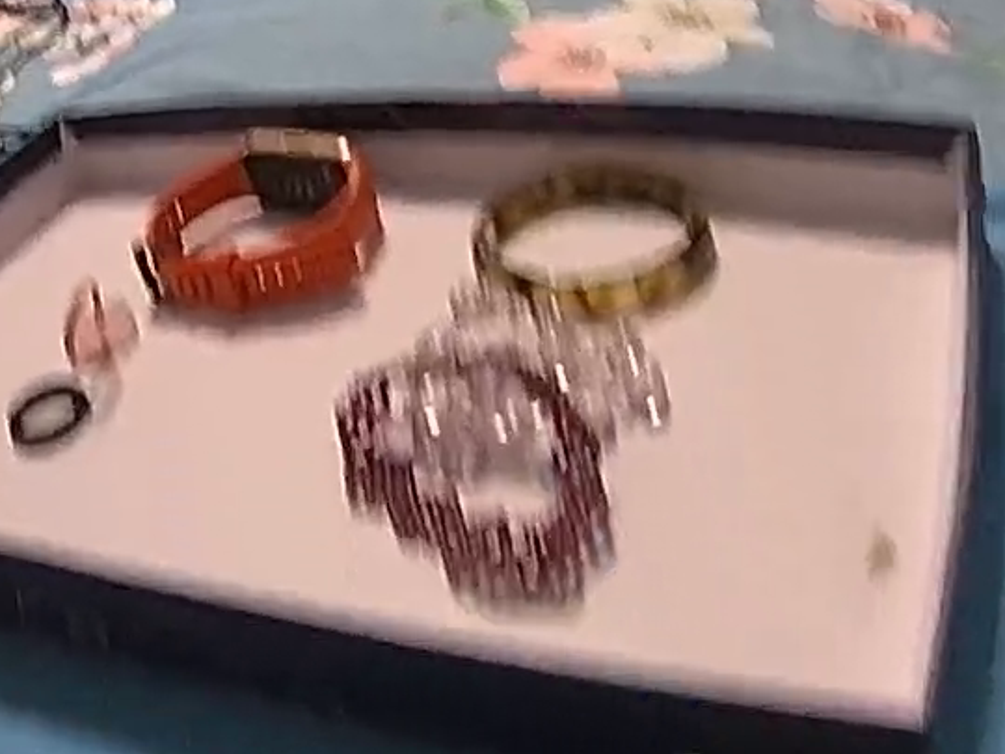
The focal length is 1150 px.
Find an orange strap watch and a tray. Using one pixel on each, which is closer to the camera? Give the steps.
Orange strap watch: at (308, 181), depth ≈ 32.2 cm
Tray: at (763, 619), depth ≈ 19.7 cm
Compare the depths: 19.7 < 32.2
Closer: tray
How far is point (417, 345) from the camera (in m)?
0.28
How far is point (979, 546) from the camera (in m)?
0.20
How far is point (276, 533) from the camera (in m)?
0.24
